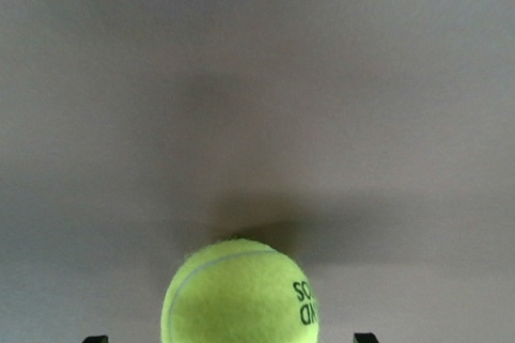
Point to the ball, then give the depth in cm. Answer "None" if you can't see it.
x=240, y=323, 15.0 cm
